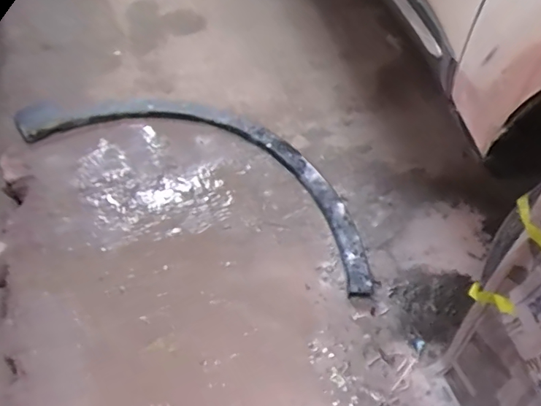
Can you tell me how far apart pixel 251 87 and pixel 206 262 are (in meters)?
0.649

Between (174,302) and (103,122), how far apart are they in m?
0.449

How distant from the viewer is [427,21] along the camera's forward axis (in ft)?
2.061

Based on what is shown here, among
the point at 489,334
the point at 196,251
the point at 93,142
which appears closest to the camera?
the point at 489,334

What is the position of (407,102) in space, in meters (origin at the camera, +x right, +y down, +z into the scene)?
(0.321, -0.235, 1.117)

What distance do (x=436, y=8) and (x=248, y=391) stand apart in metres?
0.629

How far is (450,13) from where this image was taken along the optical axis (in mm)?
583

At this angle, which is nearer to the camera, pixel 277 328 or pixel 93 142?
pixel 277 328

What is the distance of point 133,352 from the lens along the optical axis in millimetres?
810

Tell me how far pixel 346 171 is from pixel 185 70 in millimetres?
522

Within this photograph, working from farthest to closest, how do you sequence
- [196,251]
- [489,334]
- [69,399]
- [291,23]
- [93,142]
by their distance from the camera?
[291,23] → [93,142] → [196,251] → [69,399] → [489,334]

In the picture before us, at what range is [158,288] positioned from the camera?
0.868 meters

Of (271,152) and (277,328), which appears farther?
(271,152)

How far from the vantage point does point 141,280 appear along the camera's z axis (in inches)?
34.54

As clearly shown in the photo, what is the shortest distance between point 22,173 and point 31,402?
44.6 centimetres

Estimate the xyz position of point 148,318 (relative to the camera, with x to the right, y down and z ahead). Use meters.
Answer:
(-0.211, 0.199, 0.837)

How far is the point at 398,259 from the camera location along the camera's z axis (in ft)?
2.981

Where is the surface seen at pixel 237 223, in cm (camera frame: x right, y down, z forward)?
(-6.4, 4.1, 93.8)

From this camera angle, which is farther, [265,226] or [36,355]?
[265,226]

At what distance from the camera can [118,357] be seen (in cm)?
80.8

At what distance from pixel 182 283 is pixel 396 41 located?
2.691ft

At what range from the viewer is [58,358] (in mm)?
815

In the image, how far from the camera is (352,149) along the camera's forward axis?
1.041 m
